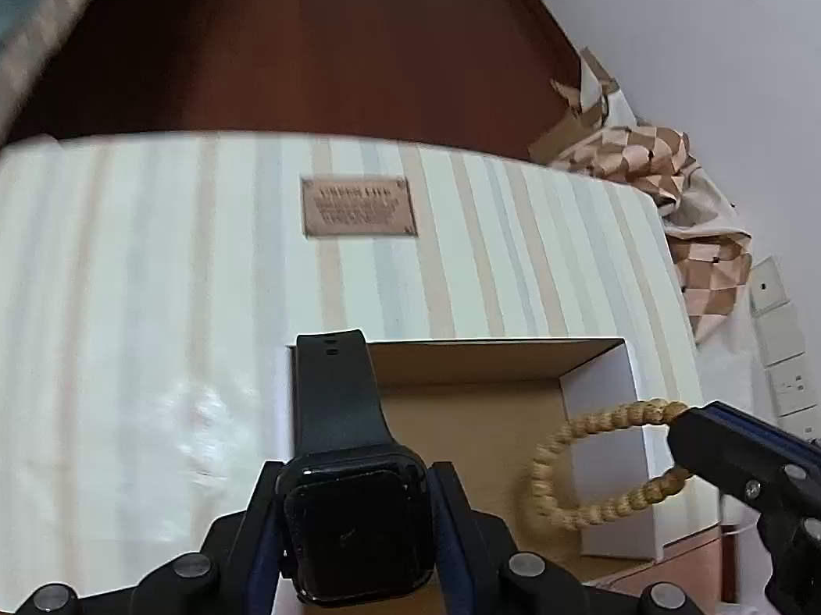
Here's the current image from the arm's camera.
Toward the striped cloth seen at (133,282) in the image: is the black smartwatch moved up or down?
up

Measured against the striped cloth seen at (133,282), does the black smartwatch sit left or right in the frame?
right

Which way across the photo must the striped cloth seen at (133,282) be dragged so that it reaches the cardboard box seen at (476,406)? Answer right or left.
right

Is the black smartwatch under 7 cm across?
yes

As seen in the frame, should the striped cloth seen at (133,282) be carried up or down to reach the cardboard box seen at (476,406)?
down

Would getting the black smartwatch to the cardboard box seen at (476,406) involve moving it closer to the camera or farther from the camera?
farther

